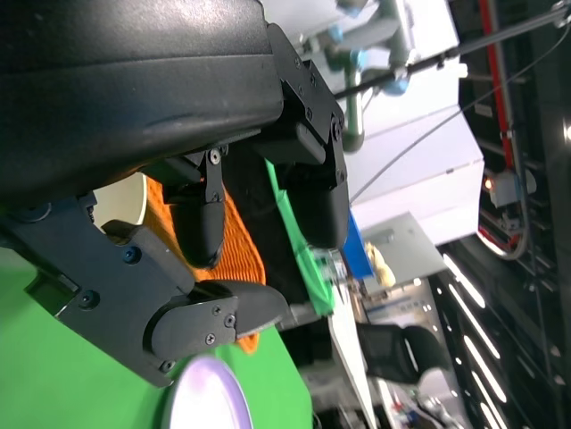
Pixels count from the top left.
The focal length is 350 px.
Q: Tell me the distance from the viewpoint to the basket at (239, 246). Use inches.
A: About 22.3 in.
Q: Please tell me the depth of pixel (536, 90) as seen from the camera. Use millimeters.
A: About 3267 mm.
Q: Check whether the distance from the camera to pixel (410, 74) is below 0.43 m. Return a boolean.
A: False
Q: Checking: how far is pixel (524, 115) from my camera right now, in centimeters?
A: About 358.5 cm.
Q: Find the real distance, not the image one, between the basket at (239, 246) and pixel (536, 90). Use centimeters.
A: About 381.6 cm.
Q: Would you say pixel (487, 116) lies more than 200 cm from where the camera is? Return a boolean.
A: True
